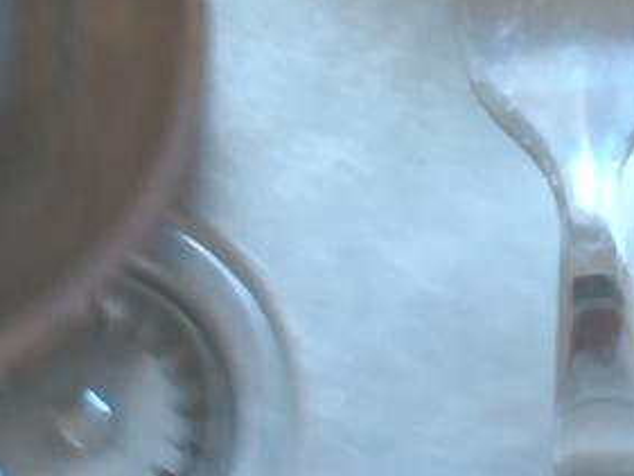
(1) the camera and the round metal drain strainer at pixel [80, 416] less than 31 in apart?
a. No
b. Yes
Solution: b
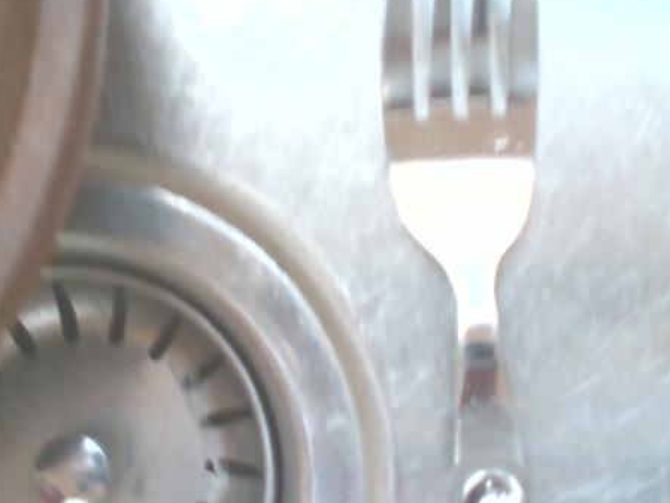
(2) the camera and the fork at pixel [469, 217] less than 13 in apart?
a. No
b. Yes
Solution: b
